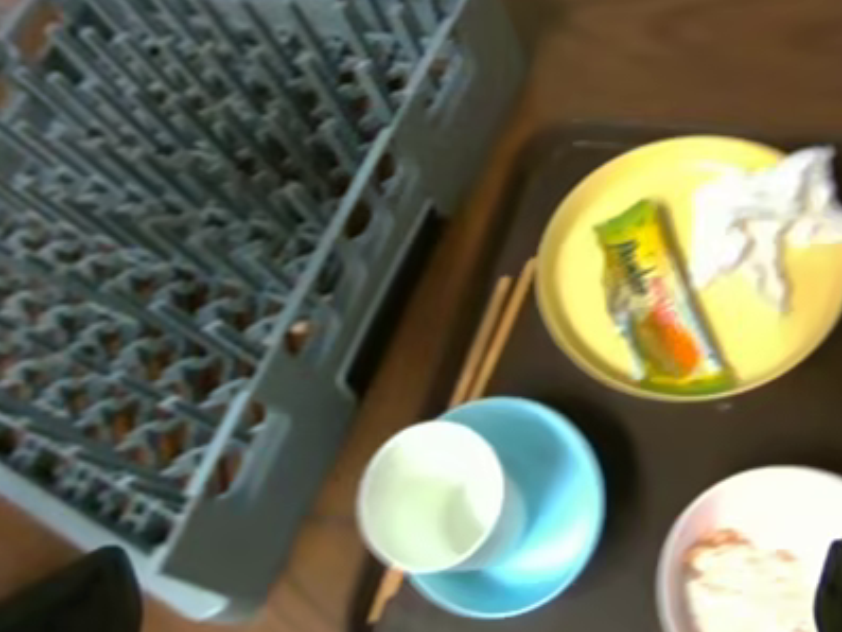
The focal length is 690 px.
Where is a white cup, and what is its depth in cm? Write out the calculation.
Location: (440, 499)
Edge pixels: (359, 503), (515, 489)
Size in pixels = sqrt((515 - 359)**2 + (503 - 489)**2) = 157 px
Real size ~ 8.1 cm
Depth = focal length * real size / size in pixels = 690 * 8.1 / 157 = 35.6 cm
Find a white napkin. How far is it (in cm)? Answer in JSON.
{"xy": [775, 204], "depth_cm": 40.2}
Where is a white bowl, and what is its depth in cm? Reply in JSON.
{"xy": [794, 505], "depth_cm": 33.3}
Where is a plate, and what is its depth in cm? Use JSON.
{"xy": [770, 340], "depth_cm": 40.1}
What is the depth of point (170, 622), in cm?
46.0
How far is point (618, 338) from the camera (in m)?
0.435
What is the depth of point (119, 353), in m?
0.555
